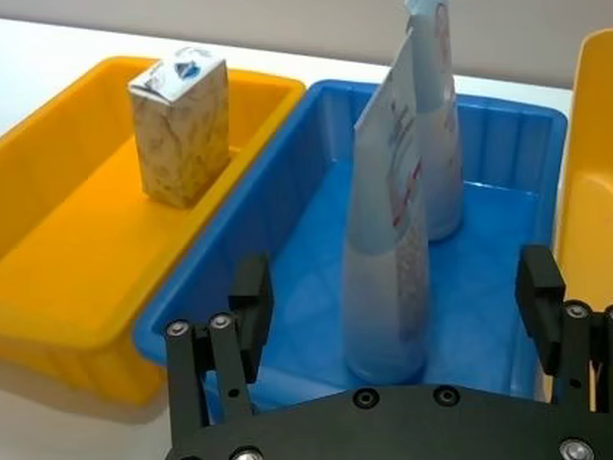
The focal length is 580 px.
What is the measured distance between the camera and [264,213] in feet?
1.18

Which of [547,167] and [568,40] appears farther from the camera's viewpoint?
[568,40]

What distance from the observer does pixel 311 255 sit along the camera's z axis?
391 mm

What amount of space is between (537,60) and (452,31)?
0.08 metres

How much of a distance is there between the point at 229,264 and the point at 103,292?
107 mm

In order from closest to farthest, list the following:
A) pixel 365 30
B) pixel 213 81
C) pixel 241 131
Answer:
pixel 213 81
pixel 241 131
pixel 365 30

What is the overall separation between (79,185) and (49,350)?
0.675 feet

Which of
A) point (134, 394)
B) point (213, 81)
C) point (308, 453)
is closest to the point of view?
point (308, 453)

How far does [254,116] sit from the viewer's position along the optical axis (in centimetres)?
44.5

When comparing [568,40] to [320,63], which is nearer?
[568,40]

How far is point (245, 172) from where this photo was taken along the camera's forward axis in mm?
350

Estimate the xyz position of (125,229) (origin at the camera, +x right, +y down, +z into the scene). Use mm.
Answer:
(-127, -1, 424)

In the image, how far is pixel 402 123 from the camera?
22.5 cm

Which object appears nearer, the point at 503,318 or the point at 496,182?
the point at 503,318

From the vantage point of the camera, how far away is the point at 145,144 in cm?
39.2

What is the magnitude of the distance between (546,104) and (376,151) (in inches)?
13.93

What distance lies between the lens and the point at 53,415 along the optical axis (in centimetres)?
33.5

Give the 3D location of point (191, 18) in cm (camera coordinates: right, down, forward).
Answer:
(-12.3, -22.8, 62.4)

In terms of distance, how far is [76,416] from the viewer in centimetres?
33.3

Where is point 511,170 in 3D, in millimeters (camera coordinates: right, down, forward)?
(145, -42, 395)

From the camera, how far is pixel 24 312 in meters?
0.29

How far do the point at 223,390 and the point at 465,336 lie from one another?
0.22 m

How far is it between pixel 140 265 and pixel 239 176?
0.344 ft
